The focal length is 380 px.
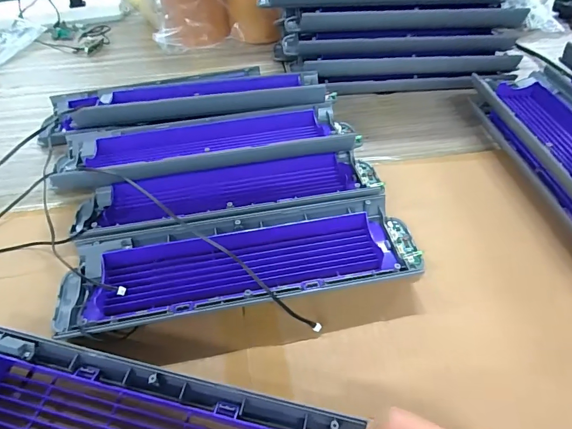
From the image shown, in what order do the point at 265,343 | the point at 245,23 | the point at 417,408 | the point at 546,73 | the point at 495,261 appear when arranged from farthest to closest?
the point at 245,23, the point at 546,73, the point at 495,261, the point at 265,343, the point at 417,408

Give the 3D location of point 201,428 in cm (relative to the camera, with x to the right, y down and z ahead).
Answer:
(-5.4, 13.7, 24.4)

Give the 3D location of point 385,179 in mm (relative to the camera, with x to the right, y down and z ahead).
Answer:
(106, -38, 407)

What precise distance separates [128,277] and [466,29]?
48.8 cm

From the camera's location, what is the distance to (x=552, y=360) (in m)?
0.277

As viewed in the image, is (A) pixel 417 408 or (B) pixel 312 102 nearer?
(A) pixel 417 408

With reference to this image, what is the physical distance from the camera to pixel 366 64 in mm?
500

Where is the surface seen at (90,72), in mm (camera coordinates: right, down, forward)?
(-308, -224, 601)

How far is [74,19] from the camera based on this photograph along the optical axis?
694 millimetres

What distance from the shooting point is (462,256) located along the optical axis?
1.104 ft

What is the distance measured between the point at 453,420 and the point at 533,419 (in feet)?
0.188

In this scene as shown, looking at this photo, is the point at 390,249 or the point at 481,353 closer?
the point at 481,353

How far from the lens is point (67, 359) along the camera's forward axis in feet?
0.850

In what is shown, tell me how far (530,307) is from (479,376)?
0.257 ft

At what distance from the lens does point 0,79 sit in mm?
589

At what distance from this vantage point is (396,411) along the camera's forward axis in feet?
0.703

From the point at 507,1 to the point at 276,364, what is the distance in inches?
28.85

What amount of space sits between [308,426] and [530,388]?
6.26 inches

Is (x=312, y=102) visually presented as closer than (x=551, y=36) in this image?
Yes

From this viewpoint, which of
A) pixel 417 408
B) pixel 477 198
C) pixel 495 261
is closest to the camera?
pixel 417 408

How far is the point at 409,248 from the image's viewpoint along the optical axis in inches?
13.11

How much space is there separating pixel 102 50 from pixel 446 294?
65.0cm

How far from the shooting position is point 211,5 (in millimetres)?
596
